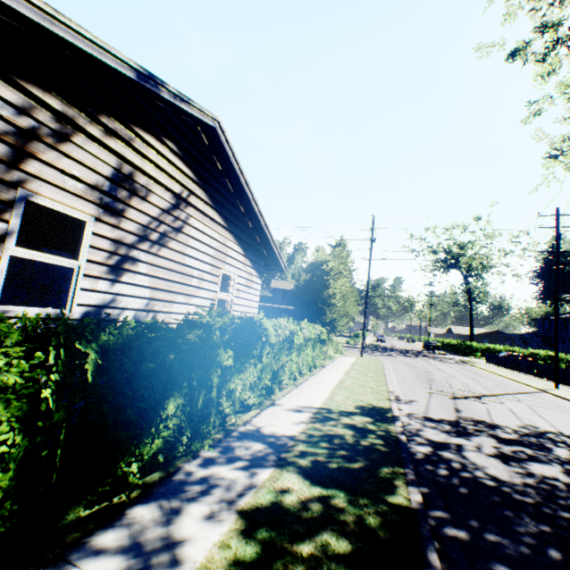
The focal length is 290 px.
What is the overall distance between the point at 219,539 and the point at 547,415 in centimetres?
1308

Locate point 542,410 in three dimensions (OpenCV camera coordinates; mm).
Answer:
(10280, 5005, 11411)

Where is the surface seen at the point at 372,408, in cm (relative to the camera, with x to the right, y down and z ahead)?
(252, 358, 828)

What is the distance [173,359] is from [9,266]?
1269cm

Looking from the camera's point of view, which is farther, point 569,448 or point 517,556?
point 569,448

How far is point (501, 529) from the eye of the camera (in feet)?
12.2

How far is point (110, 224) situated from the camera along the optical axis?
4862mm

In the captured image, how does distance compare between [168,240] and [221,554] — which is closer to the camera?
[221,554]

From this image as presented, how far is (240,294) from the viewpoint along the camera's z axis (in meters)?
9.65

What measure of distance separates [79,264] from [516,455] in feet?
31.0

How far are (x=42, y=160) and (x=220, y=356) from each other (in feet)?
12.5

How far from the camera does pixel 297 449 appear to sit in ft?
16.6

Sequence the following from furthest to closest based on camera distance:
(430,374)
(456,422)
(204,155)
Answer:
1. (430,374)
2. (456,422)
3. (204,155)

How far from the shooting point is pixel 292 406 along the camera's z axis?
7.56m

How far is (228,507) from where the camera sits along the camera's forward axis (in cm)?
336

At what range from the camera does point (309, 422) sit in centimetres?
654

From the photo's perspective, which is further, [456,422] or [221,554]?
[456,422]

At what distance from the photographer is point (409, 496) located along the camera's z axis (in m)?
4.03

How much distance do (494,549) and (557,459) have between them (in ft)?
15.7

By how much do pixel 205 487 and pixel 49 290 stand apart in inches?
548

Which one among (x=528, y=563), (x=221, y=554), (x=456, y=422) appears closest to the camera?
(x=221, y=554)

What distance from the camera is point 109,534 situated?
9.06ft

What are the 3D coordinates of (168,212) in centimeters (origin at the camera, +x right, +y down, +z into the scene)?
(-250, -156, 614)
